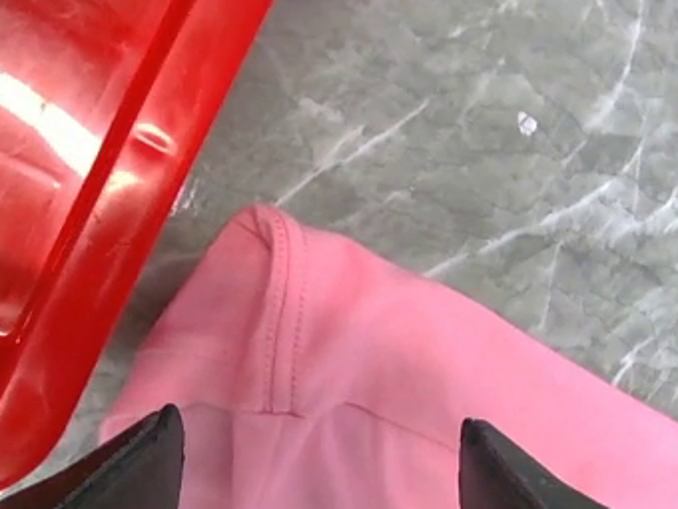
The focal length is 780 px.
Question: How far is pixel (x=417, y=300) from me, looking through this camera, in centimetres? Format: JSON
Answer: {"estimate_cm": 23.2}

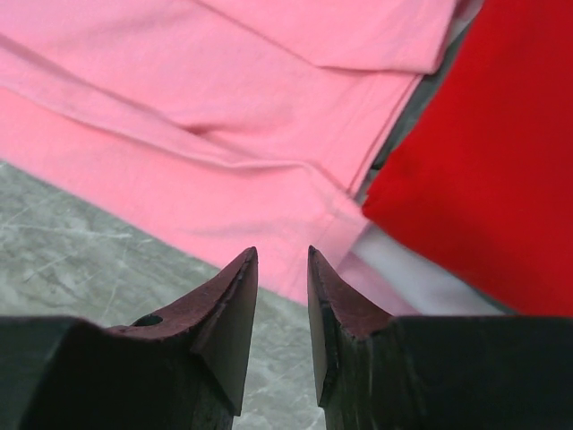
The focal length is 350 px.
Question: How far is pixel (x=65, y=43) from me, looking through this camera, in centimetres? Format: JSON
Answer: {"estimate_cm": 22.7}

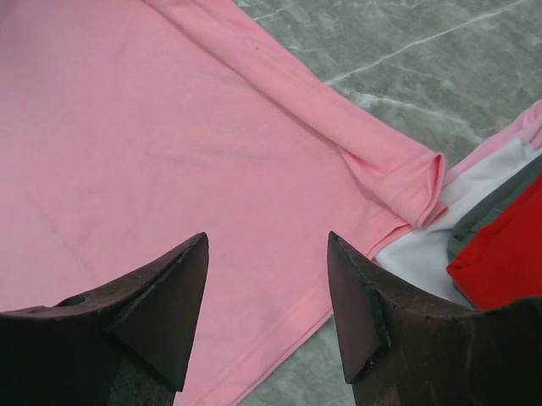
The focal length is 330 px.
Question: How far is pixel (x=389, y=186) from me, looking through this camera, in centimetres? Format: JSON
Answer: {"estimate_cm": 22.9}

